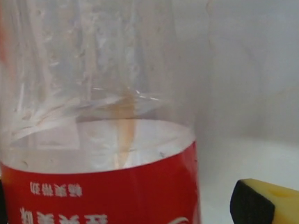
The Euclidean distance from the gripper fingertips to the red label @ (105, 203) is 33mm.
